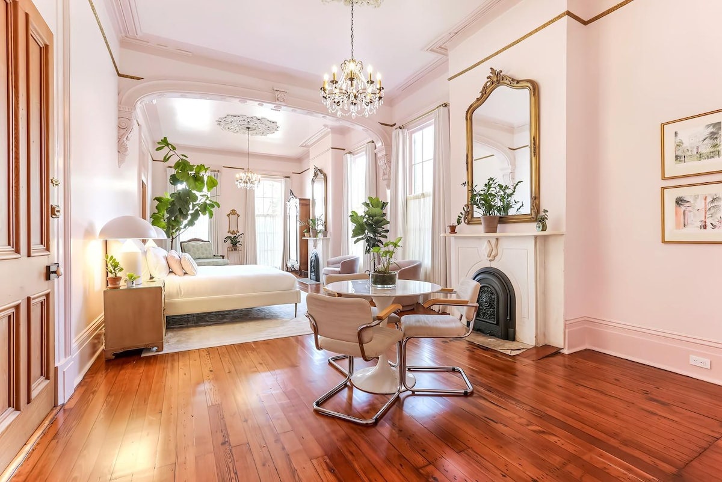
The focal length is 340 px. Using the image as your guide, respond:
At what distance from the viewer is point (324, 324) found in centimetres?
219

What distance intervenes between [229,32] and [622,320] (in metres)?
5.32

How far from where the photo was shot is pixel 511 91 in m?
3.78

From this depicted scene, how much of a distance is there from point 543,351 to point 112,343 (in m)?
4.11

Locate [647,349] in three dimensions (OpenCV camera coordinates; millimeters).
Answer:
(2542, 960, 3027)

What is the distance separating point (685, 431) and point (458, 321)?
1.41 meters

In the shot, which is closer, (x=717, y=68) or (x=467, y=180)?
(x=717, y=68)

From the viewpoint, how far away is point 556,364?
119 inches

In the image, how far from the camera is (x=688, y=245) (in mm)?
2814

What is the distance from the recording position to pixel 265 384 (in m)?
2.69

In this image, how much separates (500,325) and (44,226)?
13.1ft

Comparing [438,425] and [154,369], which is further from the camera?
[154,369]

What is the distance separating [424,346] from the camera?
3.63 metres

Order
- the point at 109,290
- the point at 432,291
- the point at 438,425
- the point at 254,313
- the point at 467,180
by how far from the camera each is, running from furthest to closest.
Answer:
the point at 254,313, the point at 467,180, the point at 109,290, the point at 432,291, the point at 438,425

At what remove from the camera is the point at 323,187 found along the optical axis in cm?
834

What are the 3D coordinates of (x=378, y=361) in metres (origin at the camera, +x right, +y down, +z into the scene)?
(0.14, 0.98, 2.79)

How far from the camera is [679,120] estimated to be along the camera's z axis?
2.83 meters

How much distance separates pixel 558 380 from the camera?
2.72m

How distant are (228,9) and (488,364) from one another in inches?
178

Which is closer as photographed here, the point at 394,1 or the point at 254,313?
the point at 394,1

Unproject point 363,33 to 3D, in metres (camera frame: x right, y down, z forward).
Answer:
(0.03, -2.55, 4.20)

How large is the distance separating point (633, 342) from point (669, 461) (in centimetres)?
169

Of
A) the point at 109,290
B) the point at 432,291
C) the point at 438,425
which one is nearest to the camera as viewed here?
the point at 438,425
